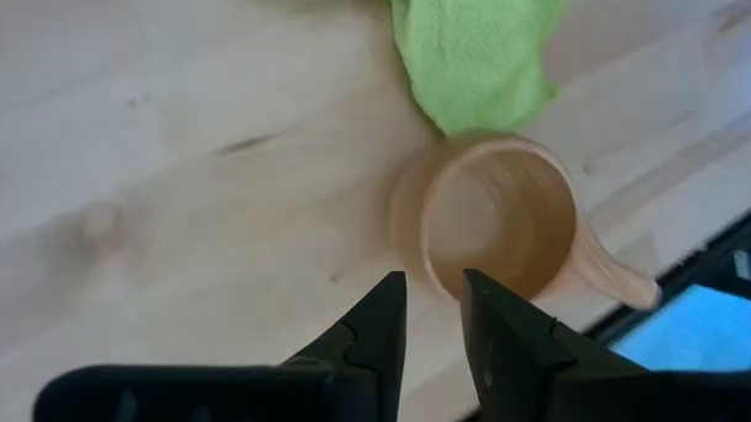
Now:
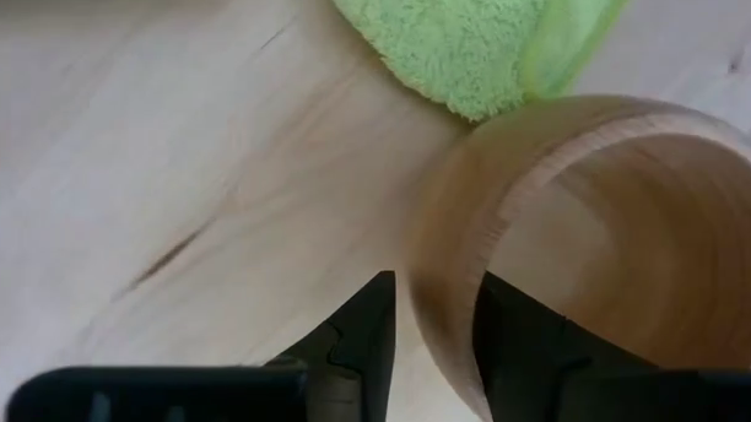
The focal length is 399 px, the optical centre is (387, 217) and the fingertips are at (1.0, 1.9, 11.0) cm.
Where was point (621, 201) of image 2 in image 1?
[507, 195]
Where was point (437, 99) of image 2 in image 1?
[430, 116]
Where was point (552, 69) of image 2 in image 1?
[495, 124]
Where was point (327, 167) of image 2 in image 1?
[355, 131]
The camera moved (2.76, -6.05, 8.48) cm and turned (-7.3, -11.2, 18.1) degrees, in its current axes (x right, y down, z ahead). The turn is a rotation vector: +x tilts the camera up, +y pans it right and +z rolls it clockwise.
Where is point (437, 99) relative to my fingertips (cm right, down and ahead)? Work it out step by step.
In image 1: (430, 116)
Lens distortion: small
Corrected for the turn = (430, 116) rotated by (7.3, 11.2, -18.1) degrees = (469, 34)
Shift in y = 34 − 99 = -65 px
Pixels from centre = 34 − 217 = -183 px
Depth = (focal length × move down − pixels from centre × move ahead) ÷ shift = (399 × (-6.05) − (-183) × 8.48) ÷ (-65) = (-2413.95 − (-1551.84)) ÷ (-65) = -862.11 ÷ (-65) = 13.3 cm
Right of the camera = (x − centre x) × depth ÷ focal length = (437 − 387) × 13.3 ÷ 399 = 1.7 cm
Down from the camera = (y − centre y) × depth ÷ focal length = (99 − 217) × 13.3 ÷ 399 = -3.9 cm
Offset = (right, down, depth) − fingertips = (1.7, -3.9, 13.3) − (1.0, 1.9, 11.0) = (0.7, -5.8, 2.3) cm
Between the fingers? no
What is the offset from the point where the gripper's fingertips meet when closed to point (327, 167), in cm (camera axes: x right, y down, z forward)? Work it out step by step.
In image 1: (355, 131)
Lens distortion: small
Corrected for the turn = (355, 131) rotated by (7.3, 11.2, -18.1) degrees = (398, 80)
Shift in y = 80 − 167 = -87 px
Pixels from centre = 80 − 217 = -137 px
Depth = (focal length × move down − pixels from centre × move ahead) ÷ shift = (399 × (-6.05) − (-137) × 8.48) ÷ (-87) = (-2413.95 − (-1161.76)) ÷ (-87) = -1252.19 ÷ (-87) = 14.4 cm
Right of the camera = (x − centre x) × depth ÷ focal length = (327 − 387) × 14.4 ÷ 399 = -2.2 cm
Down from the camera = (y − centre y) × depth ÷ focal length = (167 − 217) × 14.4 ÷ 399 = -1.8 cm
Offset = (right, down, depth) − fingertips = (-2.2, -1.8, 14.4) − (1.0, 1.9, 11.0) = (-3.2, -3.7, 3.4) cm
Between the fingers? no
